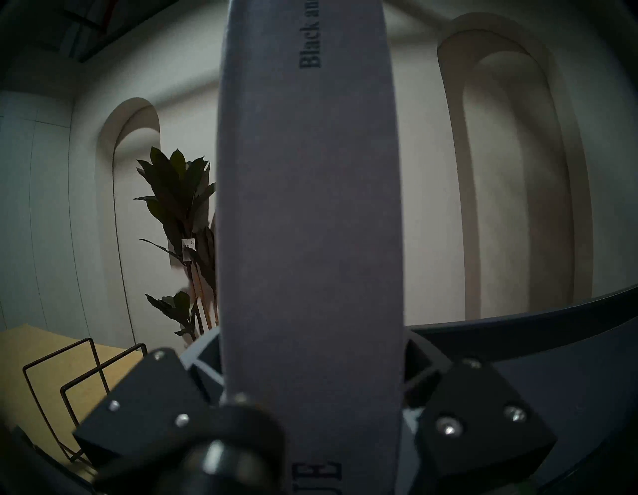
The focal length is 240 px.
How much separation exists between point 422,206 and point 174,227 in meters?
1.329

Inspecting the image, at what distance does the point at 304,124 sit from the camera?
60mm

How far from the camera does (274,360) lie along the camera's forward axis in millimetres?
60

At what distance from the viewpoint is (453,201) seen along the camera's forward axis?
116.6cm

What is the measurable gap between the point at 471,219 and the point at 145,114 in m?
2.549

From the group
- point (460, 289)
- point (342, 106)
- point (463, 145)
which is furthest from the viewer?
point (463, 145)

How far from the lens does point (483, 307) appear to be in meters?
1.339

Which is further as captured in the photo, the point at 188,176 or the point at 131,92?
the point at 131,92

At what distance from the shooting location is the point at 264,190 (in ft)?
0.198

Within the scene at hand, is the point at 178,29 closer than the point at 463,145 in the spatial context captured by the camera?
No

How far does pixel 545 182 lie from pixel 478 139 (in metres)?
0.483

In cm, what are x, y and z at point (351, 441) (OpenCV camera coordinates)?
(1.0, 5.3, 6.0)

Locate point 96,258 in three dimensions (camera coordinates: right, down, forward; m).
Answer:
(-1.842, 0.094, 1.773)

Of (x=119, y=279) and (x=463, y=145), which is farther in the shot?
(x=119, y=279)

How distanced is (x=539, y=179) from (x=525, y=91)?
55.9 cm

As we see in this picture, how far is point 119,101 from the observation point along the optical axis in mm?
1616

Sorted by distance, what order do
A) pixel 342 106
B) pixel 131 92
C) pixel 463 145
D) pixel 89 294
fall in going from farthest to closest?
pixel 89 294 > pixel 131 92 > pixel 463 145 > pixel 342 106

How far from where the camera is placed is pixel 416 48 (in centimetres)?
113.5

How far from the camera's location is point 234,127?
61 millimetres

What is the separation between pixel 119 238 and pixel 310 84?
8.349ft

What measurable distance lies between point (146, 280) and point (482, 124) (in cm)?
264.9

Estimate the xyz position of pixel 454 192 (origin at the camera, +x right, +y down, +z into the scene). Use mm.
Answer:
(697, -275, 1161)

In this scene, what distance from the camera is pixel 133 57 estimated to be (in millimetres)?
1568
